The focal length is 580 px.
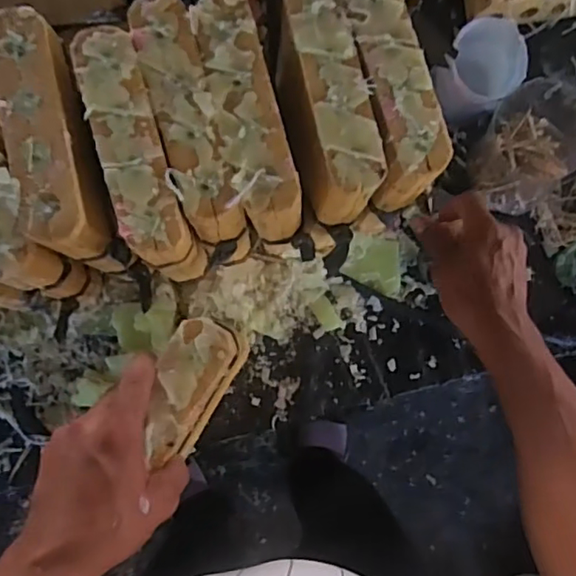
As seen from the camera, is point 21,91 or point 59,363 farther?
point 59,363

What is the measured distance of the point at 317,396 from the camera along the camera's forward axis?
0.63 metres

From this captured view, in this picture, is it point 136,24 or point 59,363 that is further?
point 59,363

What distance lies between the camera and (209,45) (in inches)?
17.95

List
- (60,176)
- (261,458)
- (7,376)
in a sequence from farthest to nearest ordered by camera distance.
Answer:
(261,458) > (7,376) > (60,176)

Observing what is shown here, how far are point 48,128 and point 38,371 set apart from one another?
11.40 inches

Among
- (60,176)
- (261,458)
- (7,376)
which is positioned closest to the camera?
(60,176)

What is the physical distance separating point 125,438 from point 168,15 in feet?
1.01

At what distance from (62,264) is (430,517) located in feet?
3.92

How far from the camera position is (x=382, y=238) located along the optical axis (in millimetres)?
660

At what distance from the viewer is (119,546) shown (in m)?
0.35

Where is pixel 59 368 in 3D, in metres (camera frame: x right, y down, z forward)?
(-0.246, 0.089, 0.631)

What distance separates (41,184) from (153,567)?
1102 millimetres

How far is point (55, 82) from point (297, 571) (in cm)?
38.3

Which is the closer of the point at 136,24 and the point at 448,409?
the point at 136,24

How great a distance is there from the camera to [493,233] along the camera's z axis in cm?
49.3

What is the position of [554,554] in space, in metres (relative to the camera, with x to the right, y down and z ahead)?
(0.196, 0.196, 0.392)

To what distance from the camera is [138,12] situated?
17.88 inches

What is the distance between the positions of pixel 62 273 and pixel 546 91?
485mm

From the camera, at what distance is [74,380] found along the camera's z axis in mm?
634

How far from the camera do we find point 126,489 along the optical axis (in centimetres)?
36.0

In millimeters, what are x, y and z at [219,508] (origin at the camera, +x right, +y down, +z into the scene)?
(-167, 542, 1365)

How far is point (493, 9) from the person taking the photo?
651mm
